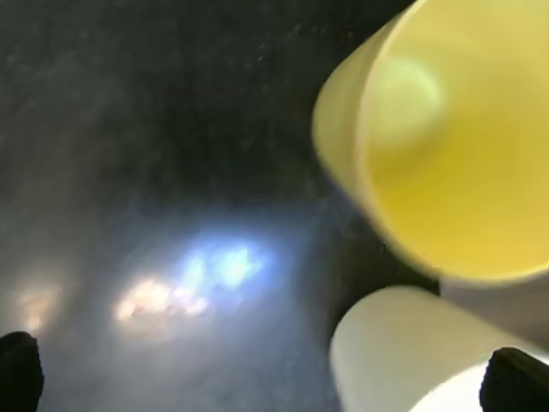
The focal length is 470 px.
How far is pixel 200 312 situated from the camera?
0.194 metres

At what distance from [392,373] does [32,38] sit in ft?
0.554

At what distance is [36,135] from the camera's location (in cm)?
16.9

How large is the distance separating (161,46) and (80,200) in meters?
0.066

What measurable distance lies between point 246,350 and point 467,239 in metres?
0.104

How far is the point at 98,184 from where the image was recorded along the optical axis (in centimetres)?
17.7

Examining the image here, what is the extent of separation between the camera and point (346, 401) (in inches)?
6.92

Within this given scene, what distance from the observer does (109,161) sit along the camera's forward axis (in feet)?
0.580

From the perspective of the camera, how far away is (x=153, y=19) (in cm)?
17.2

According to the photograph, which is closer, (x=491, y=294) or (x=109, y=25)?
(x=109, y=25)

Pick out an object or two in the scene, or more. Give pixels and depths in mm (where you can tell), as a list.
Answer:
- white cup (435, 402): 132 mm
- yellow cup (493, 127)

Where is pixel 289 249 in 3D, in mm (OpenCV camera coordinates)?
(6, 18, 198)

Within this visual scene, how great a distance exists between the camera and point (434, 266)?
0.415 feet

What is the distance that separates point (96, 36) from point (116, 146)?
4.0cm

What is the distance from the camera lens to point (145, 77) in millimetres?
175

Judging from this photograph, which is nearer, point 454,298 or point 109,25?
point 109,25

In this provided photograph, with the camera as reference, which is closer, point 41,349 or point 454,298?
point 41,349

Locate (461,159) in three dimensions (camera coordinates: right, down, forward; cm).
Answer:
(6.9, -1.7, 18.0)
